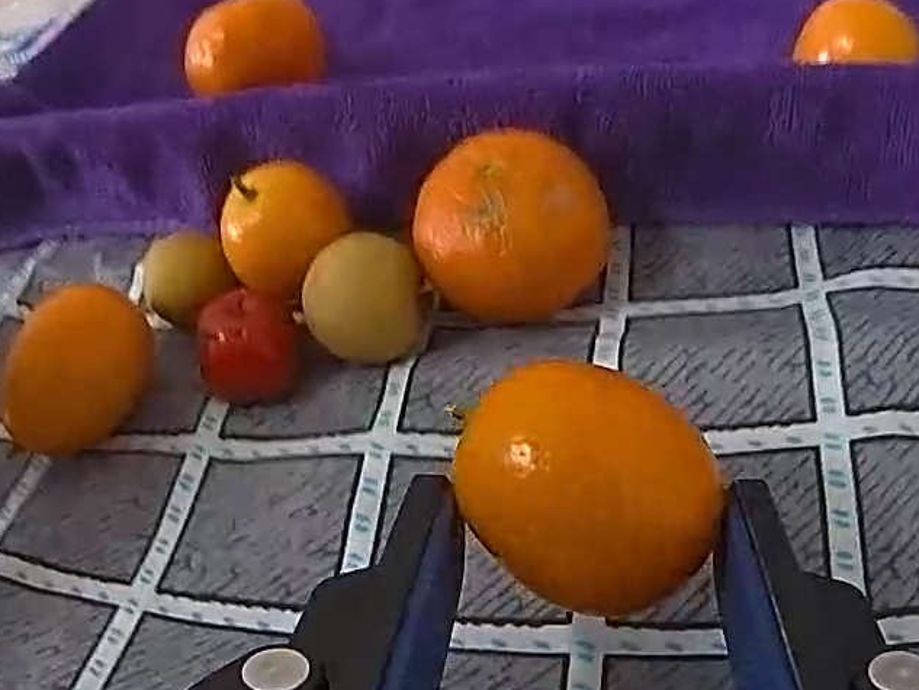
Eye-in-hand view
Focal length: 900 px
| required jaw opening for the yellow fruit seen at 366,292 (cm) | 3 |
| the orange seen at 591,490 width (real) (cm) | 3 |
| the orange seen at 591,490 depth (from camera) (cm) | 10 |
